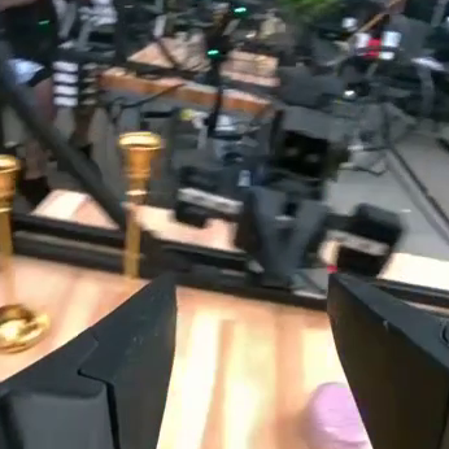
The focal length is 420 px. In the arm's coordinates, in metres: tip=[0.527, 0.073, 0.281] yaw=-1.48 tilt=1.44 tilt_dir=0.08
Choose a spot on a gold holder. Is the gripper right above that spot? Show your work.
Gold holder: at (13, 326)
Where the gripper would land: below the image
Offset right in the image ≈ -0.196 m
Offset up in the image ≈ 0.246 m
Image right, in the arm's axes = (cos(yaw), sin(yaw)) = (cos(-1.48), sin(-1.48)) = (0.091, -0.996)
Image up, in the arm's axes = (-sin(yaw), cos(yaw)) = (0.996, 0.091)
Move = offset right × image right + offset up × image up = -0.196 × (0.091, -0.996) + 0.246 × (0.996, 0.091) = (0.227, 0.218) m
Goal = tip + move = (0.527, 0.073) + (0.227, 0.218) = (0.754, 0.291) m
Distance to move = √(0.227² + 0.218²) = 0.315 m
Lined up (within 0.02 m)? 0.315 ≥ 0.02, so no
